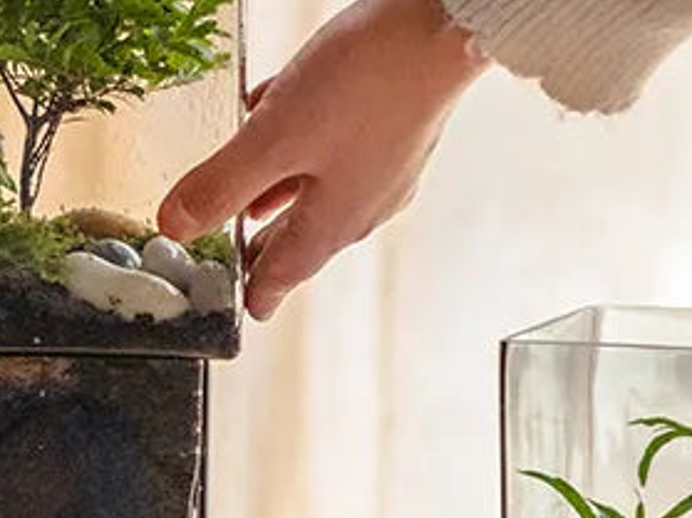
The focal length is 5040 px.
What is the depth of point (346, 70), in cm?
201.9
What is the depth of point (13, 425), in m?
2.01
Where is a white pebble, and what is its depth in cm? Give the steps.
Position in the image: (122, 288)
Opposite edges: (60, 268), (187, 311)
Apparent size = √((187 − 60)² + (311 − 268)²) = 134 px
Real size ≈ 5.3 cm
Depth = focal length × real size / apparent size = 5040 × 5.3 / 134 = 199.3 cm
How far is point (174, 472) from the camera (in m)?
2.01
